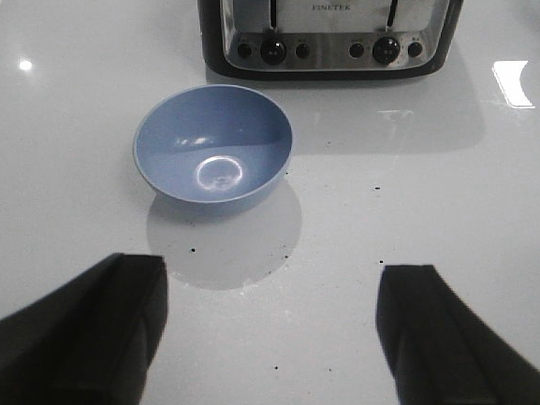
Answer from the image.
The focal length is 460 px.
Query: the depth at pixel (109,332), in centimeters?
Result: Looking through the camera, pixel (109,332) is about 8.7 centimetres away.
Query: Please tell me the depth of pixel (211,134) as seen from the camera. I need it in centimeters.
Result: Pixel (211,134) lies at roughly 44.3 centimetres from the camera.
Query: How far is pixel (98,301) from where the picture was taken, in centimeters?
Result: The depth of pixel (98,301) is 9.5 centimetres.
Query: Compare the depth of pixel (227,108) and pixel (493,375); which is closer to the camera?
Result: Of pixel (227,108) and pixel (493,375), nearest the camera position is pixel (493,375).
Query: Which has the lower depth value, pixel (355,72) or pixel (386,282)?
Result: Looking at pixel (355,72) and pixel (386,282), what sits nearer the lens is pixel (386,282).
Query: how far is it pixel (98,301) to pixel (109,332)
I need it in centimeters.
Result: The direct distance between pixel (98,301) and pixel (109,332) works out to 1.0 centimetres.
